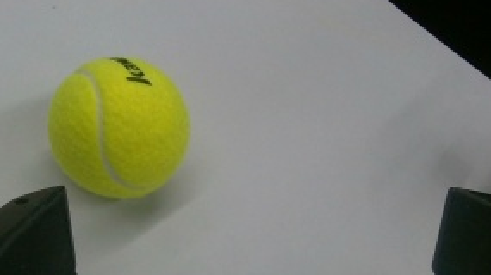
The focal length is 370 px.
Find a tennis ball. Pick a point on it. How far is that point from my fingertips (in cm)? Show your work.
Where the fingertips would meet: pixel (247, 215), depth ≈ 11.2 cm
Tennis ball: pixel (118, 116), depth ≈ 15.2 cm
Forward = object depth - fingertip depth = 15.2 - 11.2 = 4.0 cm
Right of the fingertips ≈ -4.9 cm
Down from the fingertips ≈ -3.8 cm
Straight-line distance = √(forward² + right² + down²) = √(4.0² + (-4.9)² + (-3.8)²) = 7.4 cm
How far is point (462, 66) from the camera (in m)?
0.412
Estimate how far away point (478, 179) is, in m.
0.311
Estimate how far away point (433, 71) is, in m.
0.386
